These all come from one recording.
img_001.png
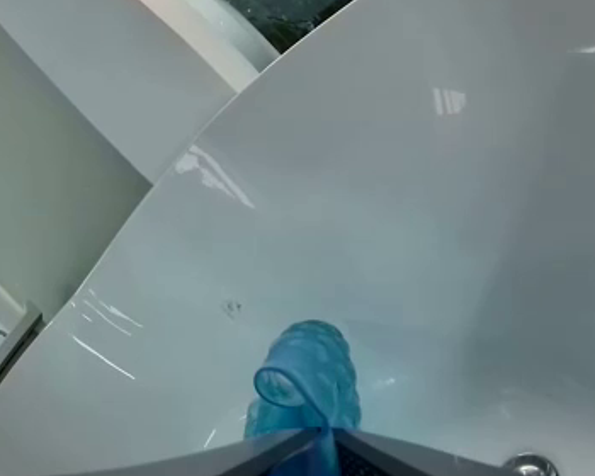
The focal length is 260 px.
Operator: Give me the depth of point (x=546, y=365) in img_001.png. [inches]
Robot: Relative to the camera, point (x=546, y=365) in img_001.png sits at a depth of 8.9 inches.
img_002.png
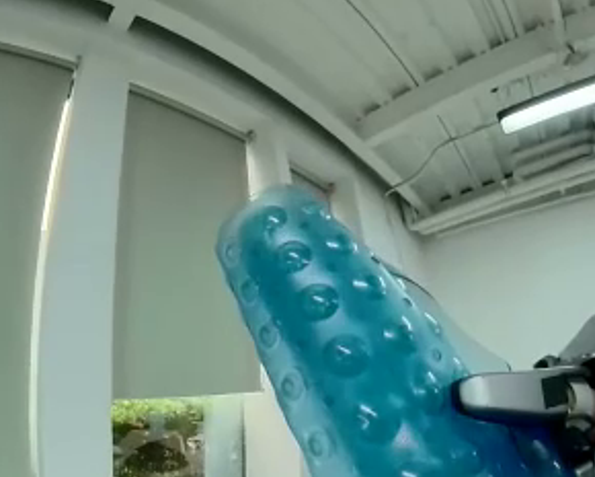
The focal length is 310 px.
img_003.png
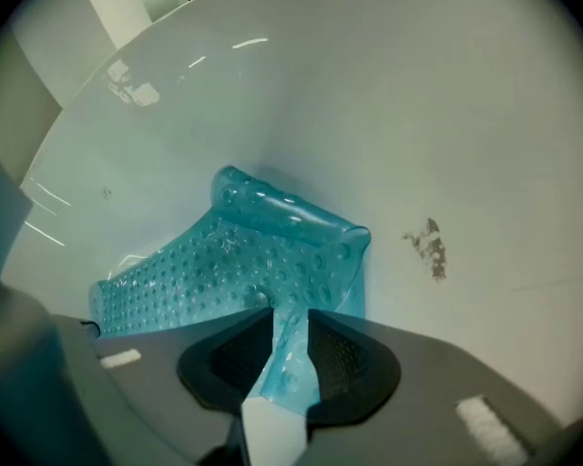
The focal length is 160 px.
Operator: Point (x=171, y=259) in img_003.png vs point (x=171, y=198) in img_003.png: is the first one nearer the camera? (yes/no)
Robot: No.
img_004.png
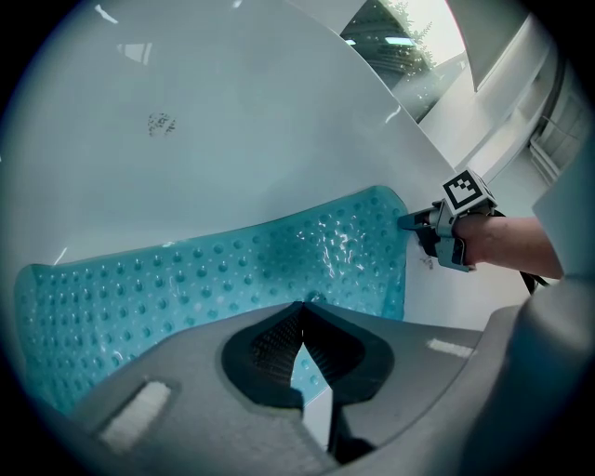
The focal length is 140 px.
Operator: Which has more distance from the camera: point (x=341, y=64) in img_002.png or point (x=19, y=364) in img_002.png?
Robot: In terms of distance to the camera, between point (x=19, y=364) in img_002.png and point (x=341, y=64) in img_002.png the larger belongs to point (x=341, y=64) in img_002.png.
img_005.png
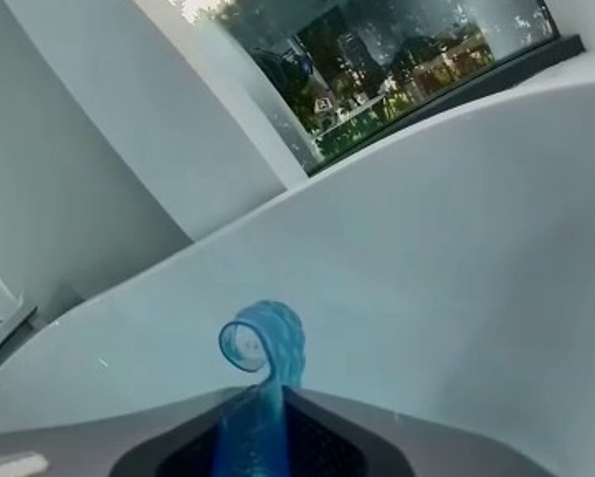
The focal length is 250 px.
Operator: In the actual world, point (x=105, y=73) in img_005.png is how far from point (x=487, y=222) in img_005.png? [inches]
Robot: The estimated distance from point (x=487, y=222) in img_005.png to point (x=105, y=73) in img_005.png is 22.8 inches.
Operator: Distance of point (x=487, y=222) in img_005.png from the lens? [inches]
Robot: Point (x=487, y=222) in img_005.png lies at roughly 9.9 inches from the camera.
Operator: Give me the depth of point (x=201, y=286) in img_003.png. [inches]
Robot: Point (x=201, y=286) in img_003.png lies at roughly 11.2 inches from the camera.
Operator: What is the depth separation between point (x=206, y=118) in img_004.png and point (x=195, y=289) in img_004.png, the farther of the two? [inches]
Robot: How much farther point (x=195, y=289) in img_004.png is than point (x=206, y=118) in img_004.png from the camera: 2.6 inches.
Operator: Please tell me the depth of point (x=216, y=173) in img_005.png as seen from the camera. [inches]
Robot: Along the camera's viewing axis, point (x=216, y=173) in img_005.png is 14.4 inches out.
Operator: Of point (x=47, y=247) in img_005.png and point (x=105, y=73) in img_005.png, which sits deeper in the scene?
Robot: Of the pair point (x=47, y=247) in img_005.png and point (x=105, y=73) in img_005.png, the one farther out is point (x=47, y=247) in img_005.png.
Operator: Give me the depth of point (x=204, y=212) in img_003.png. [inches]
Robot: Point (x=204, y=212) in img_003.png appears at a camera distance of 12.0 inches.
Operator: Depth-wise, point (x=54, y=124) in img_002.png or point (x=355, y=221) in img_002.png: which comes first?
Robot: For point (x=54, y=124) in img_002.png versus point (x=355, y=221) in img_002.png, closer to the camera is point (x=54, y=124) in img_002.png.
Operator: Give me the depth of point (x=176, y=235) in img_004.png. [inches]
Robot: The distance from the camera to point (x=176, y=235) in img_004.png is 8.5 inches.
